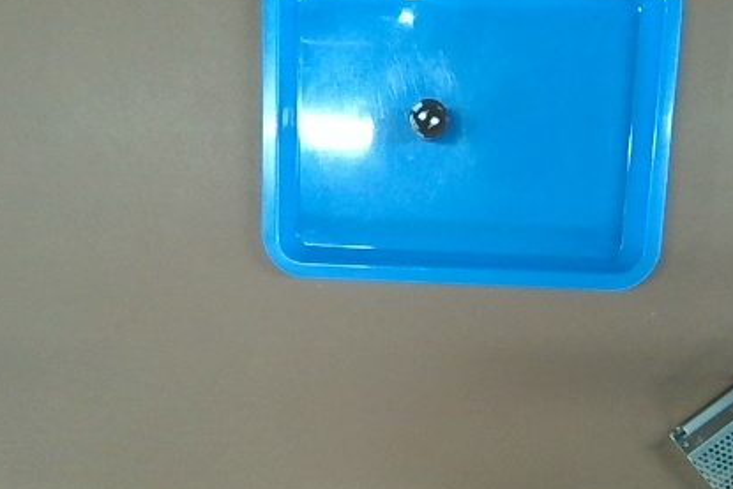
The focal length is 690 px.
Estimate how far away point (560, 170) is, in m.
0.587
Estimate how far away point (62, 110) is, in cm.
59.1
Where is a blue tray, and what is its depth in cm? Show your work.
Position in the image: (548, 53)
Endpoints: (264, 110), (670, 124)
Apparent span = sqrt((670 - 264)^2 + (124 - 110)^2) = 406 px
Real span: about 33.2 cm
Depth = focal length * real span / apparent span = 690 * 33.2 / 406 = 56.4 cm
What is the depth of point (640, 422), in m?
0.623
